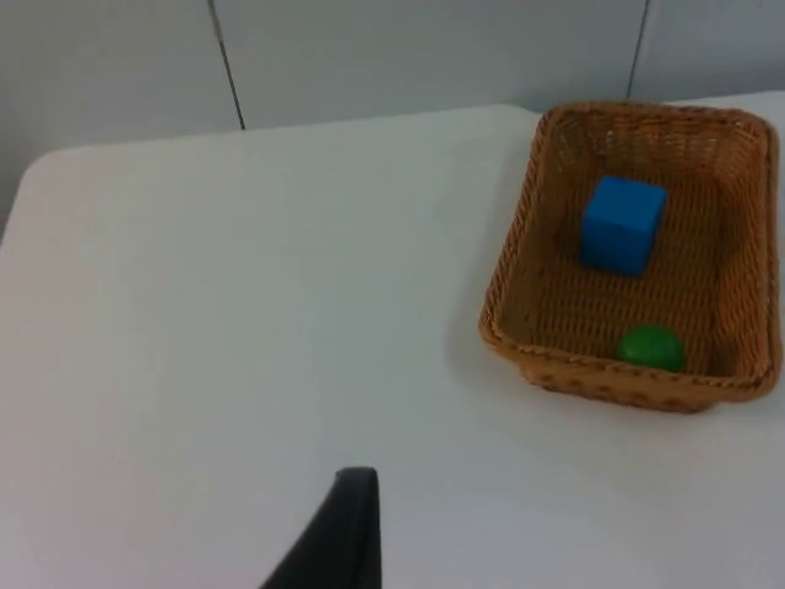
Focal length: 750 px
**Swinging the camera to the left, is the blue cube seen at [622, 214] lost from view later or earlier than the middle of the current shot? Return JSON.**
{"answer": "earlier"}

**If the basket seen at [557, 315] were pushed a little toward the right edge of the frame, would it get farther from the centre? Return JSON.**
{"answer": "yes"}

**To centre the blue cube seen at [622, 214], which direction would be counterproductive to pan, right or left? Return JSON.**
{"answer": "left"}

**If you crop this photo a little at a time from the top edge, which of the blue cube seen at [622, 214] or the green ball gets cut off first? Return JSON.**
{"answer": "the blue cube"}

